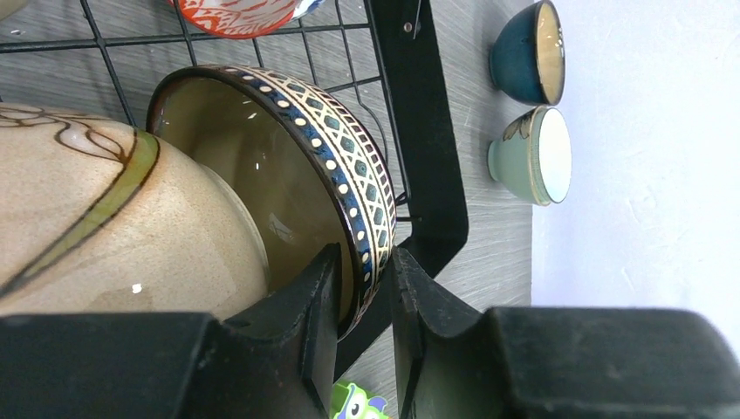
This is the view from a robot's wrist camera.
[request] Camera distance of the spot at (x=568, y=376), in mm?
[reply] 31 millimeters.
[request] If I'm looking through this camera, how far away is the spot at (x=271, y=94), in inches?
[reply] 4.2 inches.
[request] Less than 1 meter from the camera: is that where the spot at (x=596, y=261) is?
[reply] Yes.
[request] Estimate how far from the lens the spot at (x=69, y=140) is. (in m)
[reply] 0.073 meters.
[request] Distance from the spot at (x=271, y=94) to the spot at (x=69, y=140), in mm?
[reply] 50 millimeters.
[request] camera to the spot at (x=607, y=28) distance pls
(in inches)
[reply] 22.0 inches.
